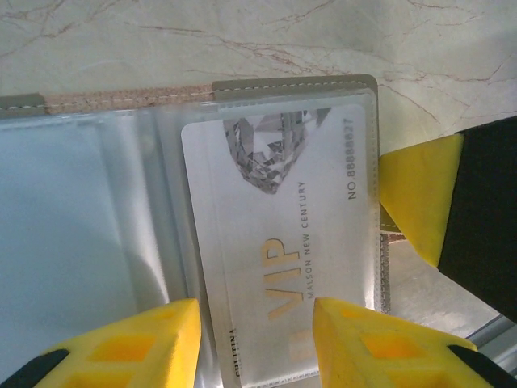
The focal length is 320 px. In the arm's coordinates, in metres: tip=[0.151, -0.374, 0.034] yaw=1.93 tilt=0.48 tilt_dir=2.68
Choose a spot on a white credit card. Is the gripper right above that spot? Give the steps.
White credit card: pixel (286, 206)
Spot straight below the gripper: (250, 307)
Error right in the picture ≈ 0.010 m
Error up in the picture ≈ 0.030 m
Picture right, in the arm's axes = (cos(yaw), sin(yaw)) = (cos(1.93), sin(1.93)) = (-0.352, 0.936)
Picture up, in the arm's axes = (-sin(yaw), cos(yaw)) = (-0.936, -0.352)
Move = error right × picture right + error up × picture up = 0.010 × (-0.352, 0.936) + 0.030 × (-0.936, -0.352) = (-0.032, -0.001) m
Target = tip + move = (0.151, -0.374) + (-0.032, -0.001) = (0.119, -0.375) m
Length of the move = √((-0.032)² + (-0.001)²) = 0.032 m
Lined up (within 0.02 m)? 0.032 ≥ 0.02, so no
